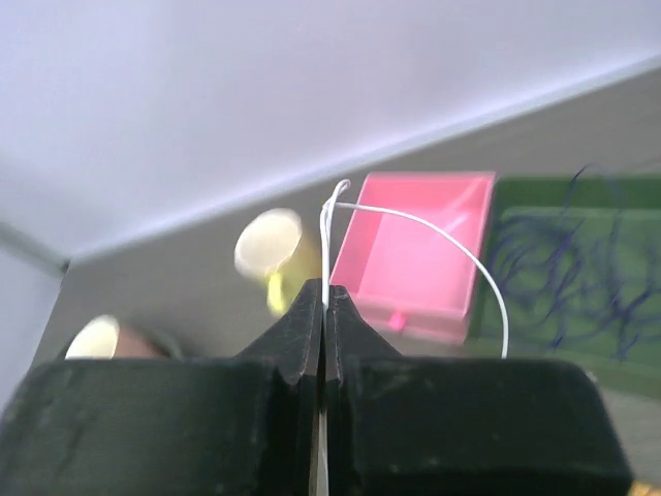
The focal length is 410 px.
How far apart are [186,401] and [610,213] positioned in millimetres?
502

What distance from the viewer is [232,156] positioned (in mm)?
640

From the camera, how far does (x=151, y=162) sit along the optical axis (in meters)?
0.642

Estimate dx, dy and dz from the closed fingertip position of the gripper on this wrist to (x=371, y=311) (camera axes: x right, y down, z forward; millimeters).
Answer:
(45, 50, 283)

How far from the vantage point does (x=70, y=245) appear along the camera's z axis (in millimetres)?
806

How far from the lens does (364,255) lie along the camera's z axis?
504 mm

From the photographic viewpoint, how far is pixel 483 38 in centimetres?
50.1

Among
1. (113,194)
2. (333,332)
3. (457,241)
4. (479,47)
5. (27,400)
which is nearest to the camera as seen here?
(27,400)

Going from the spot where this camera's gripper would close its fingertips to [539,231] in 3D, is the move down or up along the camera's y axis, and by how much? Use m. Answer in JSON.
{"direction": "up", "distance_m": 0.035}

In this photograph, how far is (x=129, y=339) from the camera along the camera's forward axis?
47.8 centimetres

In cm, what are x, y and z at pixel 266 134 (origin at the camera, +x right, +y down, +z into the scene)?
(-9.8, -16.9, 60.7)

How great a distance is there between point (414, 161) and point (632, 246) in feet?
0.942

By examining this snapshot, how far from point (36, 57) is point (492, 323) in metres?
0.628

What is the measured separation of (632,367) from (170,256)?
63.7cm

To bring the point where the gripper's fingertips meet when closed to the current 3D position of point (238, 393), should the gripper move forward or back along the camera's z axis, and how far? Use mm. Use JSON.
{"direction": "back", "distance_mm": 116}

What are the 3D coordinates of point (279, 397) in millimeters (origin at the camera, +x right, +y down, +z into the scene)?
(-6, 16, 42)

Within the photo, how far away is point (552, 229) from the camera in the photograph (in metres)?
0.443

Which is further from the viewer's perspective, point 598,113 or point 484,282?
point 598,113

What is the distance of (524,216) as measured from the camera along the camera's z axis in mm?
464

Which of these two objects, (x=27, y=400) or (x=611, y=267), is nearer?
(x=27, y=400)

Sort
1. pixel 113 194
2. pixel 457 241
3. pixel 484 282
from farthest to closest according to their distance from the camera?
1. pixel 113 194
2. pixel 457 241
3. pixel 484 282

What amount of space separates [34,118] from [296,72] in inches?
15.11

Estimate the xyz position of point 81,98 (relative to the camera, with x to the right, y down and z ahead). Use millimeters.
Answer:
(-344, -204, 549)

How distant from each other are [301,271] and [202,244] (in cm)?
28.4

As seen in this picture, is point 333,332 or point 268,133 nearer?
point 333,332

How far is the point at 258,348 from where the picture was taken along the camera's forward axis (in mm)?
86

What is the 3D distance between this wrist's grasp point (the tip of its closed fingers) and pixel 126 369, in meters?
0.116
